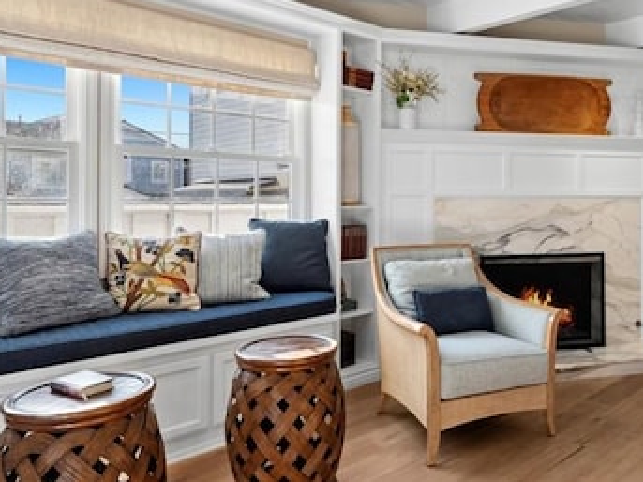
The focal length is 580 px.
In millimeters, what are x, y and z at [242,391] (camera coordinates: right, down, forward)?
(-278, 561, 2348)

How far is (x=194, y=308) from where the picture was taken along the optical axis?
120 inches

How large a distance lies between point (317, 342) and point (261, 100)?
1.85 m

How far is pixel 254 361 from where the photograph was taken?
2.31 meters

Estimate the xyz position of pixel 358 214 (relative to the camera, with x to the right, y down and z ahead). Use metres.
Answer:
(0.27, -0.18, 3.97)

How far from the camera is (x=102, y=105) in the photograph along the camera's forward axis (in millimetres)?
3184

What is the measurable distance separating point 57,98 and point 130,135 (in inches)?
14.6

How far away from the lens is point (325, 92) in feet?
12.1

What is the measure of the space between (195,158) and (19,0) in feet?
3.76

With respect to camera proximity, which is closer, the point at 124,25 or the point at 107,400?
the point at 107,400

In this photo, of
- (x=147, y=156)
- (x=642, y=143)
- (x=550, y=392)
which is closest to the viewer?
(x=550, y=392)

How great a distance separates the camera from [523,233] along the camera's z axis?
4023 mm

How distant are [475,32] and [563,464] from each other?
290 cm

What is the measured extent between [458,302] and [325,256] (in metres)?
0.90

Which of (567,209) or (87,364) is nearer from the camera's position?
(87,364)

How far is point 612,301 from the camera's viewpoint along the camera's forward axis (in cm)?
406

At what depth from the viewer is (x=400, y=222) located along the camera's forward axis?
393 centimetres

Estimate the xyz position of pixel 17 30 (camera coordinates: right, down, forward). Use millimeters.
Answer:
(-1269, -907, 2720)

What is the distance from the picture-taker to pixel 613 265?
4.08m

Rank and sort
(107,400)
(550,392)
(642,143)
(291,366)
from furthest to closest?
(642,143), (550,392), (291,366), (107,400)

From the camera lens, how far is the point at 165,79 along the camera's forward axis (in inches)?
127

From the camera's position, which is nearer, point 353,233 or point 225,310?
point 225,310

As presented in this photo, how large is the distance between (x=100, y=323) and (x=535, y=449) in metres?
2.05
